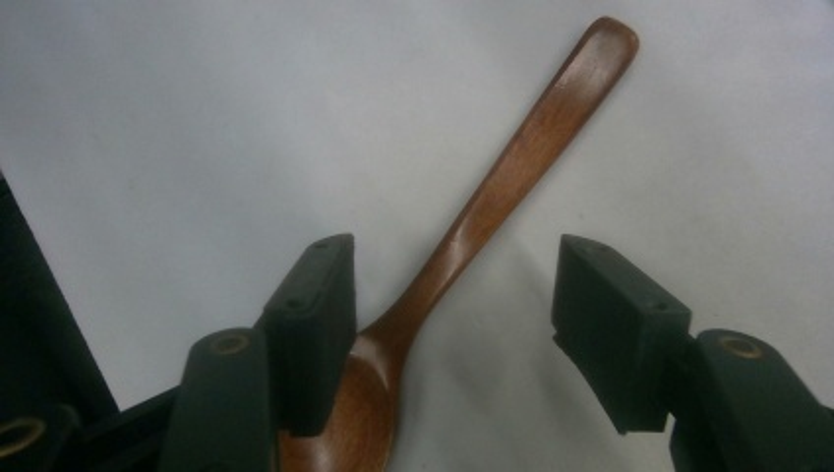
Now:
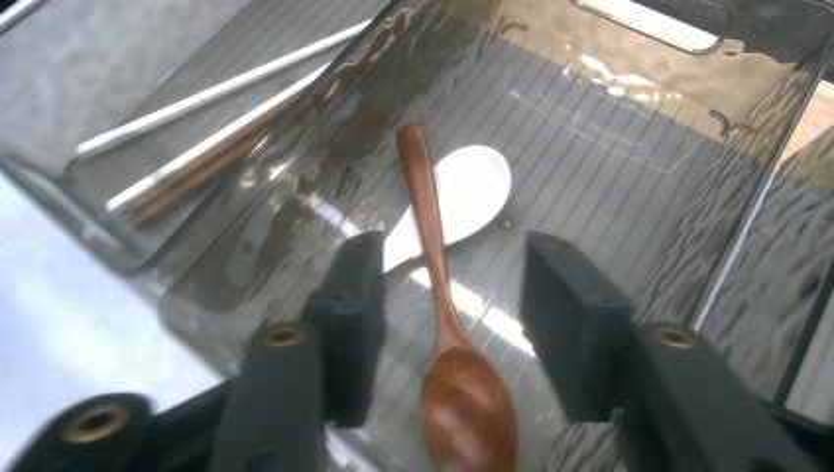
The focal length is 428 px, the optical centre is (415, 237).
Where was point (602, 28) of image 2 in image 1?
out of view
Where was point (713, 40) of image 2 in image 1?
out of view
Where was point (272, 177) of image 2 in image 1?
out of view
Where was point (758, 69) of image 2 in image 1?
out of view
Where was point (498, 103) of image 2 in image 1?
out of view
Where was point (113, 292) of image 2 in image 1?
out of view
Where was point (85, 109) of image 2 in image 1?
out of view
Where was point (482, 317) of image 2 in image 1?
out of view
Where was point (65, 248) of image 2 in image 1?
out of view
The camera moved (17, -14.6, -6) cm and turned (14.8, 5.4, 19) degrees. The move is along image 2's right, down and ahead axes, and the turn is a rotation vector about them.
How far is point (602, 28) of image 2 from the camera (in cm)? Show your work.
Same point in image 1: out of view, so can't triangulate
Depth by eye ≈ 24.6 cm
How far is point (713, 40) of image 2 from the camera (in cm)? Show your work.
Same point in image 1: out of view, so can't triangulate
Depth by eye ≈ 21.6 cm
